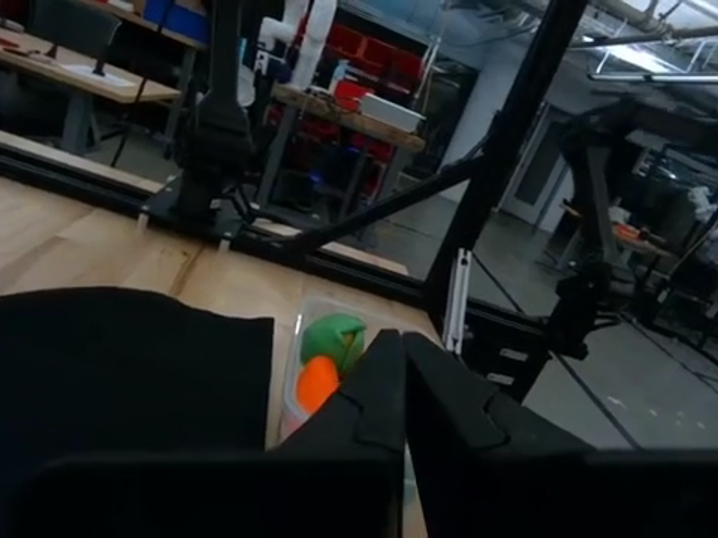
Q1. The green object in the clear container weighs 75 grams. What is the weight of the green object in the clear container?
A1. 75 grams

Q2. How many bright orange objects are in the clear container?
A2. One

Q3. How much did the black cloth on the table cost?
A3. Can't tell from the photo

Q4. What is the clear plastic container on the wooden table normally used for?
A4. Holding or storing things

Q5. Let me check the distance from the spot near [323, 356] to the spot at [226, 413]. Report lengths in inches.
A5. 3.6

